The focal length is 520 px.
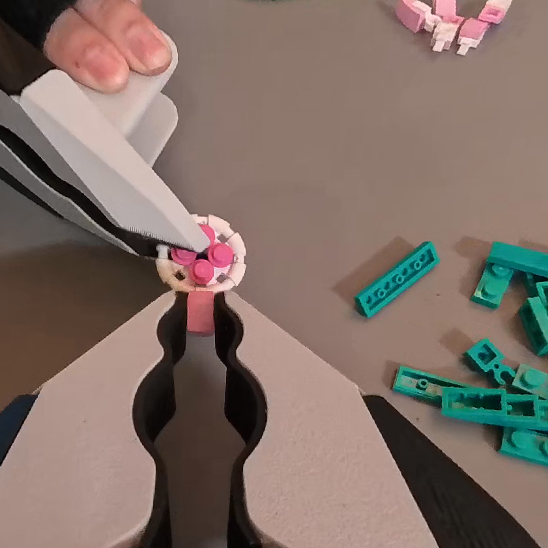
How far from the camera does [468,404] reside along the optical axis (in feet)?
0.515

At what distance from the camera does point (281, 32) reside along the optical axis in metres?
0.258

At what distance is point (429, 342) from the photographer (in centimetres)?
17.2

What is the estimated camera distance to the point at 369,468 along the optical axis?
0.264ft

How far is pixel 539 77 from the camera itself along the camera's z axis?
0.234m

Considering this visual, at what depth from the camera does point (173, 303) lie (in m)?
0.122

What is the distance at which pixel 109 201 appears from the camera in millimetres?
153

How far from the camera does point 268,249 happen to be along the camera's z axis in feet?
0.633
